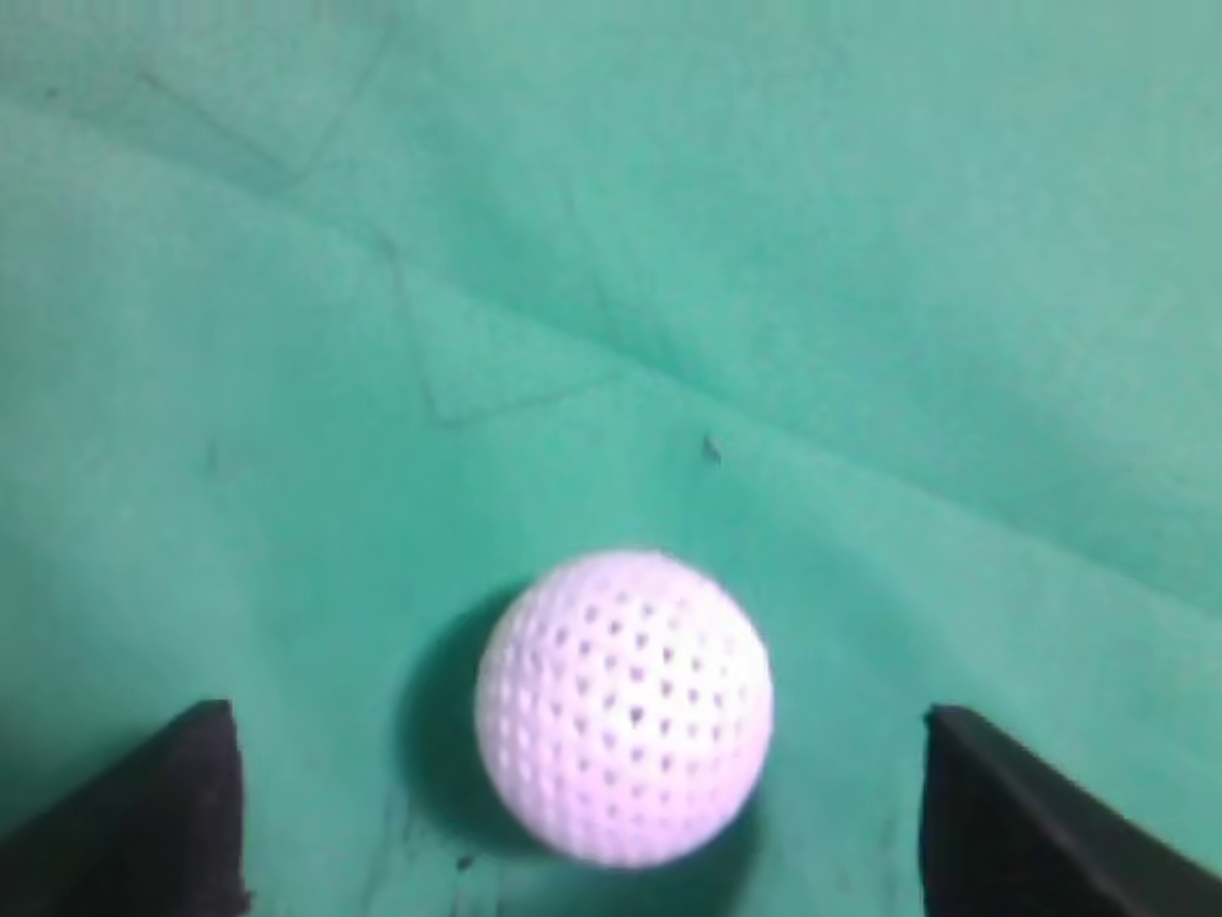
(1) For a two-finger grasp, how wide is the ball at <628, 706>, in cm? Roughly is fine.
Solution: 4 cm
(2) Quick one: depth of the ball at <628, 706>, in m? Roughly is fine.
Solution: 0.14 m
